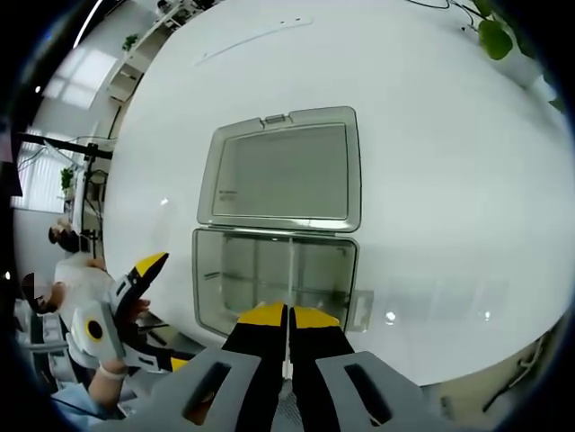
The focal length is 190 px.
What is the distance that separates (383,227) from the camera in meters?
0.16

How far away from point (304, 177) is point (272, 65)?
20.8cm

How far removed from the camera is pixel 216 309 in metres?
0.21

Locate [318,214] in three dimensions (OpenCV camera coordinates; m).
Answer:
(0.025, -0.004, 0.157)

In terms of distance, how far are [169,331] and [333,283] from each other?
31.6 centimetres

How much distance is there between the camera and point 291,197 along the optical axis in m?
0.17

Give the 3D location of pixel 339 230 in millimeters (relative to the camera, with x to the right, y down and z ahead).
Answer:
(38, 8, 139)

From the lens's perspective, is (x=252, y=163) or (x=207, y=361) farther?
(x=252, y=163)

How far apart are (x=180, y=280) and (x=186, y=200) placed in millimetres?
126

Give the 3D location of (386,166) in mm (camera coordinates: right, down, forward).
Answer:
(97, -53, 164)

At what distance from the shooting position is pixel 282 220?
0.17 metres

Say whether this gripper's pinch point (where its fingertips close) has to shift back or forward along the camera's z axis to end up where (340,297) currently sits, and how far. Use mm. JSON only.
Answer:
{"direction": "forward", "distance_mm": 46}

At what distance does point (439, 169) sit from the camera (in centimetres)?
14.3

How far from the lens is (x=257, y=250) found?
0.21 metres

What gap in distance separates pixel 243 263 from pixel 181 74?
0.48 m

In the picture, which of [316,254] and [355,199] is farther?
[316,254]

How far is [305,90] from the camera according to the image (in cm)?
19.8

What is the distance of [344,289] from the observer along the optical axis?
17.0 centimetres

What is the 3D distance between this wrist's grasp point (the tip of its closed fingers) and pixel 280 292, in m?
0.07

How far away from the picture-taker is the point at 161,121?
1.030ft

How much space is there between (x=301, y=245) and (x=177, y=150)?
0.27m

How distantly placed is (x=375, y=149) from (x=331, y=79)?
11.2cm

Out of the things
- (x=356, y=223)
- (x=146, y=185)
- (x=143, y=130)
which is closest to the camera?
(x=356, y=223)

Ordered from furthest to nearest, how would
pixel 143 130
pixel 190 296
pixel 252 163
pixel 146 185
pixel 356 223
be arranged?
pixel 143 130, pixel 146 185, pixel 190 296, pixel 252 163, pixel 356 223

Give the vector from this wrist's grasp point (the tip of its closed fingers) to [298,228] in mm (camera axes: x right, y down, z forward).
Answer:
(5, -55, 31)

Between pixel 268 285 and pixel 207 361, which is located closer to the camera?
pixel 207 361

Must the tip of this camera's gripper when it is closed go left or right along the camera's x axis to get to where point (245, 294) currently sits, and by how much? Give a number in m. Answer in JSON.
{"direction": "left", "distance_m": 0.054}
